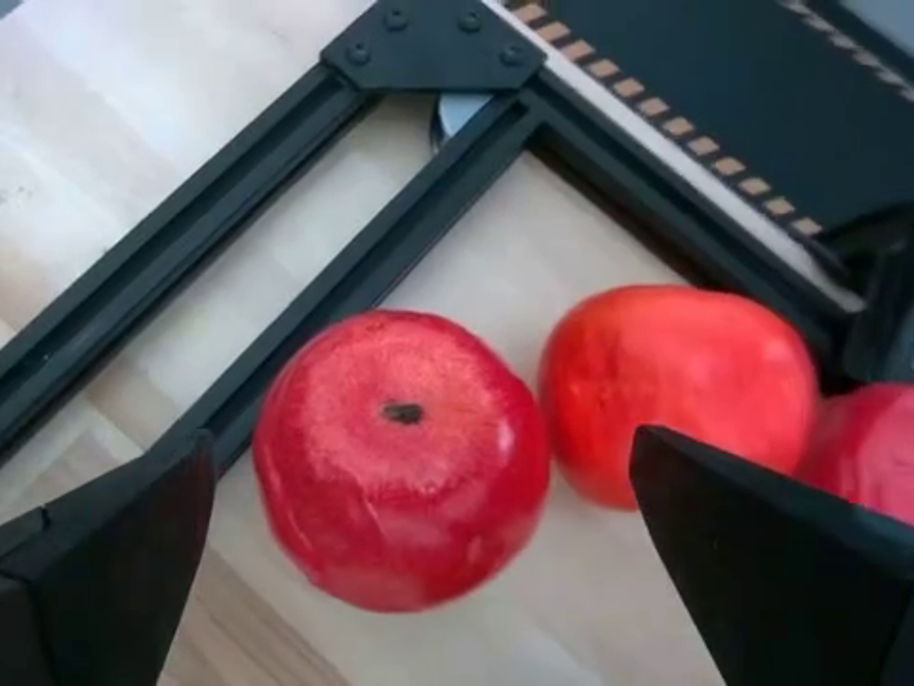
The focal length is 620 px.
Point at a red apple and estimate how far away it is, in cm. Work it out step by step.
Location: (402, 439)
Edge pixels: (293, 357), (502, 566)
Span in the image = sqrt((502 - 293)^2 + (566 - 357)^2) = 296 px
Actual span ≈ 7.3 cm
Depth = focal length * actual span / span in the image = 620 * 7.3 / 296 = 15.3 cm
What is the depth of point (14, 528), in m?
0.069
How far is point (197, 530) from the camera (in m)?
0.097
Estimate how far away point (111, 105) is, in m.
0.228
